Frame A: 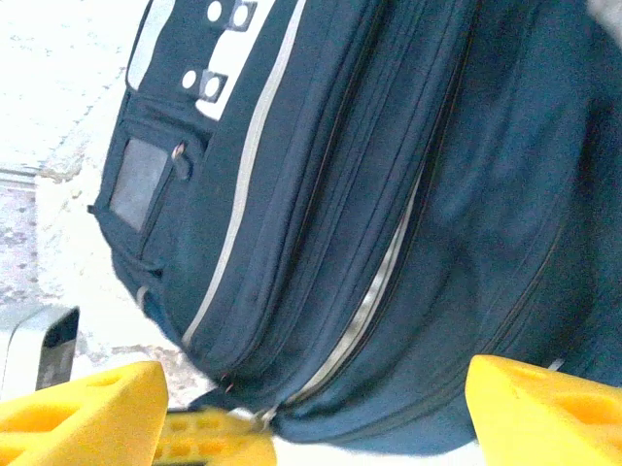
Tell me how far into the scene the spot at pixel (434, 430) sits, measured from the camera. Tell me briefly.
Looks like 0.167 m.
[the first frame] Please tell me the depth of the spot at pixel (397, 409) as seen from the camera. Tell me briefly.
It's roughly 0.167 m from the lens.
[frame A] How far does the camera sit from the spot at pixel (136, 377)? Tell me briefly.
Estimated at 0.081 m.
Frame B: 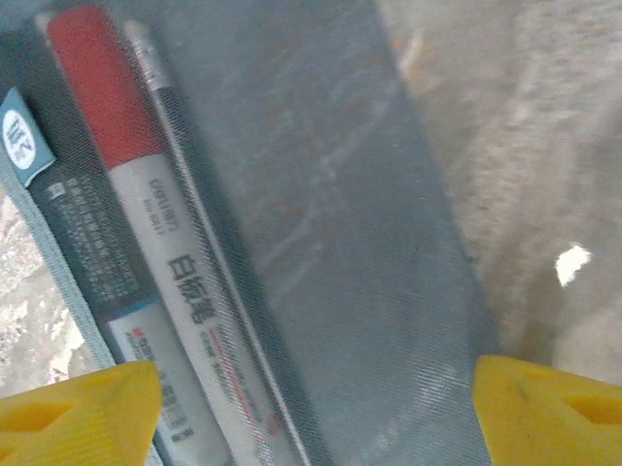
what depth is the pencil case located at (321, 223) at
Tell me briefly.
About 0.104 m from the camera.
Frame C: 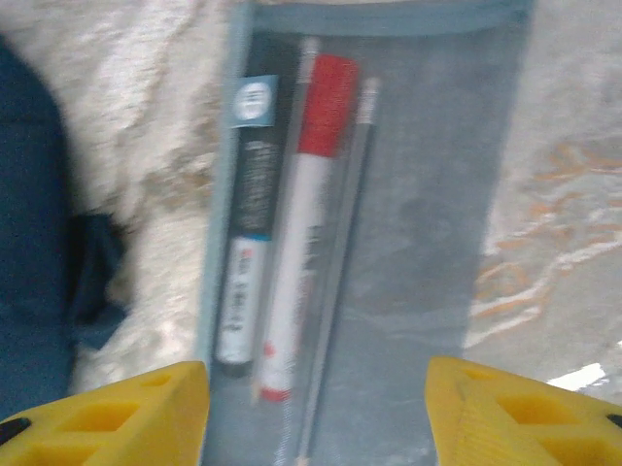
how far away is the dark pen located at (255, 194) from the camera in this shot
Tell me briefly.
It's about 0.170 m away.
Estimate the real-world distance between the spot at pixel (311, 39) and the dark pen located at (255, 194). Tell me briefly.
~0.070 m
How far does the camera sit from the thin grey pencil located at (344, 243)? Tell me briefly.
It's 0.162 m away.
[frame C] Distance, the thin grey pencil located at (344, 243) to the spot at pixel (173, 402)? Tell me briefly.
Just about 0.102 m.
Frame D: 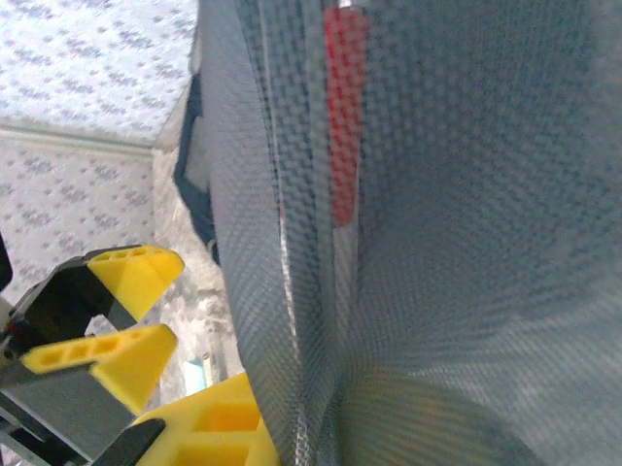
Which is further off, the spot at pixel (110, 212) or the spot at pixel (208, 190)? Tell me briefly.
Farther: the spot at pixel (110, 212)
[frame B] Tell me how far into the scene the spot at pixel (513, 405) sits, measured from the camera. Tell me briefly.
Its depth is about 0.077 m.
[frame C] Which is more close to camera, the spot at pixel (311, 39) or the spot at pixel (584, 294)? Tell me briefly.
The spot at pixel (584, 294) is closer.
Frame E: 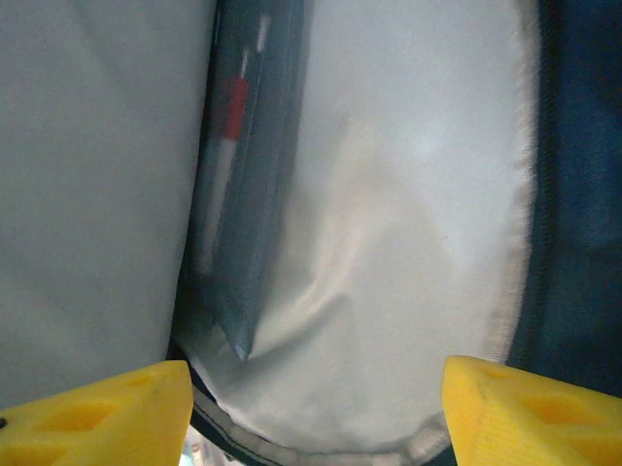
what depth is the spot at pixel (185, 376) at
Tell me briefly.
Maybe 0.091 m.
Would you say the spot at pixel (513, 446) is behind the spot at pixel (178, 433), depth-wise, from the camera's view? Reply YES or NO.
NO
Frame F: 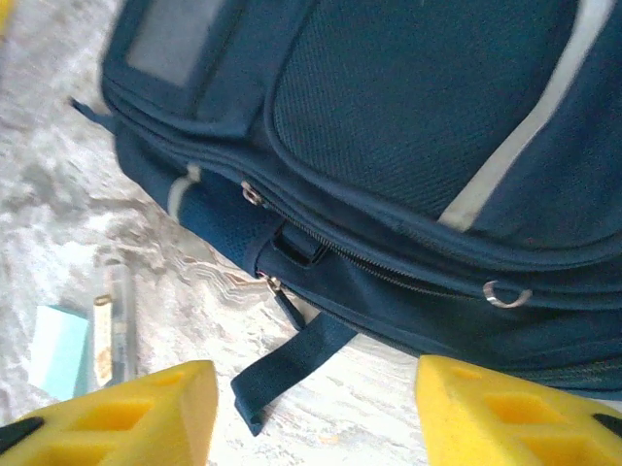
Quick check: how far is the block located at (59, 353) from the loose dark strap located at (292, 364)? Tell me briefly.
It comes to 0.253 m.
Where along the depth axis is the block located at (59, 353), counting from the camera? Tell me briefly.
Roughly 0.347 m from the viewpoint.
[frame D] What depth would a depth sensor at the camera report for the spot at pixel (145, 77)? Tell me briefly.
Roughly 0.669 m.
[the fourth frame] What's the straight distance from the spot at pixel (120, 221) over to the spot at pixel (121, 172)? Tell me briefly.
About 0.120 m.
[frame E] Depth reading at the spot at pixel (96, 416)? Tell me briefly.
About 0.072 m.
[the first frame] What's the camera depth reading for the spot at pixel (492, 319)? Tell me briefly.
Estimated at 0.146 m.
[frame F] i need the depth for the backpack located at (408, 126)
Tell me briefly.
About 0.141 m.
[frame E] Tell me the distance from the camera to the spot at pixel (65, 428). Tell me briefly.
About 0.070 m.
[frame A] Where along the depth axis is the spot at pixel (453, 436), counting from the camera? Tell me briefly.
Around 0.165 m.
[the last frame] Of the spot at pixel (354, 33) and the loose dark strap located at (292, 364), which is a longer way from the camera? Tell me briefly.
The loose dark strap located at (292, 364) is farther.
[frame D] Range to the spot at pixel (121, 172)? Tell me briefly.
I'd say 0.891 m.
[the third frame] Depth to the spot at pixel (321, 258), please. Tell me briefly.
About 0.166 m from the camera.
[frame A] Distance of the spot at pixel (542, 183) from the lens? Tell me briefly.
Around 0.137 m.
